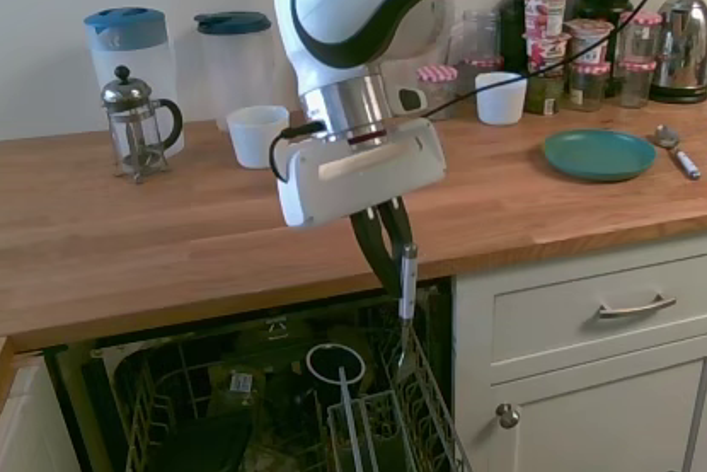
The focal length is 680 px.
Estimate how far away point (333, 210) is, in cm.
64.6
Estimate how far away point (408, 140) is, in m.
0.731
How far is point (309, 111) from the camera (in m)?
0.670
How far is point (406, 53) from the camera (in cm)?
61.9
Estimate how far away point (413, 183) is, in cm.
72.3
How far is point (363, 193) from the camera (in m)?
0.675
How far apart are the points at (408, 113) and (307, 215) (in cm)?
16.1
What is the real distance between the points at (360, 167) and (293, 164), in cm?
7.6
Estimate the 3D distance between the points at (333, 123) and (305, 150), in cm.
4.2
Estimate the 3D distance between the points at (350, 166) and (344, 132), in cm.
3.4
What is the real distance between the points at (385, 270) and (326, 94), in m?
0.188
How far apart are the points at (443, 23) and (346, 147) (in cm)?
15.4
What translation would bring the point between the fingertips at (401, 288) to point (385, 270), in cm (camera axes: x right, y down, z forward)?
-1.5, -2.3, -1.9
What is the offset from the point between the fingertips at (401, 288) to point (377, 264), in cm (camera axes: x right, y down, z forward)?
-2.4, -2.7, -1.4
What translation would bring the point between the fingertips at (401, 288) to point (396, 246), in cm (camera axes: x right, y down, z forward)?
-0.5, -4.5, -0.2
